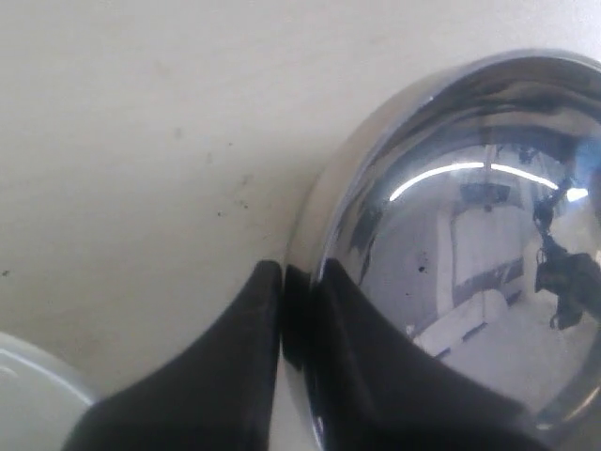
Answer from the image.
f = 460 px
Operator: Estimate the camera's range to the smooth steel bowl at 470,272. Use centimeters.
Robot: 15.8 centimeters from the camera.
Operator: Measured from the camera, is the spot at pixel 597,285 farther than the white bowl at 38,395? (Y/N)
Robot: Y
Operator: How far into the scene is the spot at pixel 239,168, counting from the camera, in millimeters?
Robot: The spot at pixel 239,168 sits about 163 millimeters away.
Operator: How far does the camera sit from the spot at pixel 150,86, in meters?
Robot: Estimated at 0.152 meters.
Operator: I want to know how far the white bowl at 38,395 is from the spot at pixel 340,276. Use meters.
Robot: I get 0.098 meters.
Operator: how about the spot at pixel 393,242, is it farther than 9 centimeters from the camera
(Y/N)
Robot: Y
